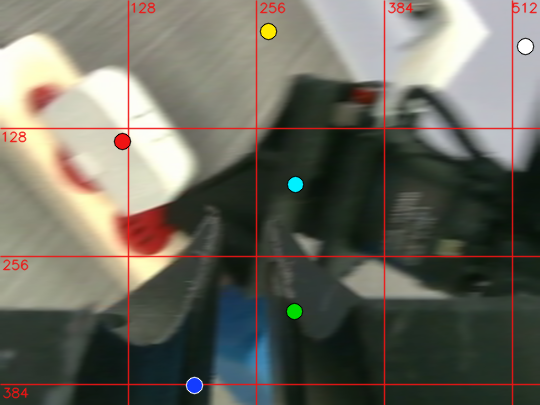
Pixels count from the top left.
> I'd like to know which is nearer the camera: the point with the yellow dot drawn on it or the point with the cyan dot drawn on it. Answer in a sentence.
Weighing the point with the yellow dot drawn on it against the point with the cyan dot drawn on it for camera distance, the nearer is the point with the cyan dot drawn on it.
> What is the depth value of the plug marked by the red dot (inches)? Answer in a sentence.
The camera is separated from the plug marked by the red dot by 8.2 inches.
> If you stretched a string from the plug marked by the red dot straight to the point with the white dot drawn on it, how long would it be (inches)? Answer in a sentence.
The Euclidean distance from the plug marked by the red dot to the point with the white dot drawn on it measures 14.7 inches.
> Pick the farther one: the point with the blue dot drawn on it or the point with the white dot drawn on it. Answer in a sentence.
Measured from the camera, the farther of the point with the blue dot drawn on it and the point with the white dot drawn on it is the point with the white dot drawn on it.
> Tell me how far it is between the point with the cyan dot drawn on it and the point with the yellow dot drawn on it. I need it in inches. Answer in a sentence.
Taking depth into account, the point with the cyan dot drawn on it and the point with the yellow dot drawn on it are 9.1 inches apart.
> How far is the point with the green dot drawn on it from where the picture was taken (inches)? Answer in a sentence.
The estimated depth of the point with the green dot drawn on it from the camera is 3.1 inches.
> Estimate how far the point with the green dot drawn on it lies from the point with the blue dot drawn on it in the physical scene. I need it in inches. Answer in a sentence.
Going straight from the point with the blue dot drawn on it to the point with the green dot drawn on it covers 0.8 inches.
